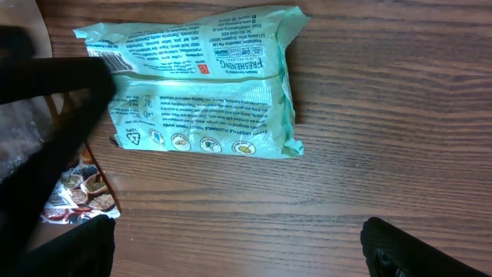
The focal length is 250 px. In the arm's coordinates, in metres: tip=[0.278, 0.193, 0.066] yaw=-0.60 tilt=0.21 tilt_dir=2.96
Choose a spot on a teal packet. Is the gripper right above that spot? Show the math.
Teal packet: pixel (202, 101)
Spot straight below the gripper: (260, 160)
Error right in the picture ≈ -0.032 m
Error up in the picture ≈ 0.030 m
Picture right, in the arm's axes = (cos(yaw), sin(yaw)) = (cos(-0.60), sin(-0.60)) = (0.825, -0.565)
Picture up, in the arm's axes = (-sin(yaw), cos(yaw)) = (0.565, 0.825)
Move = error right * picture right + error up * picture up = -0.032 * (0.825, -0.565) + 0.030 * (0.565, 0.825) = (-0.009, 0.043) m
Goal = tip + move = (0.278, 0.193) + (-0.009, 0.043) = (0.269, 0.236) m
Length of the move = sqrt((-0.009)^2 + 0.043^2) = 0.044 m
Lined up (within 0.02 m)? 0.044 >= 0.02, so no
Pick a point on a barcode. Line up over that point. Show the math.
Barcode: pixel (118, 65)
Spot straight below the gripper: (260, 160)
Error right in the picture ≈ -0.080 m
Error up in the picture ≈ 0.045 m
Picture right, in the arm's axes = (cos(yaw), sin(yaw)) = (cos(-0.60), sin(-0.60)) = (0.825, -0.565)
Picture up, in the arm's axes = (-sin(yaw), cos(yaw)) = (0.565, 0.825)
Move = error right * picture right + error up * picture up = -0.080 * (0.825, -0.565) + 0.045 * (0.565, 0.825) = (-0.041, 0.082) m
Goal = tip + move = (0.278, 0.193) + (-0.041, 0.082) = (0.237, 0.275) m
Length of the move = sqrt((-0.041)^2 + 0.082^2) = 0.092 m
Already lined up (within 0.02 m)? 0.092 >= 0.02, so no
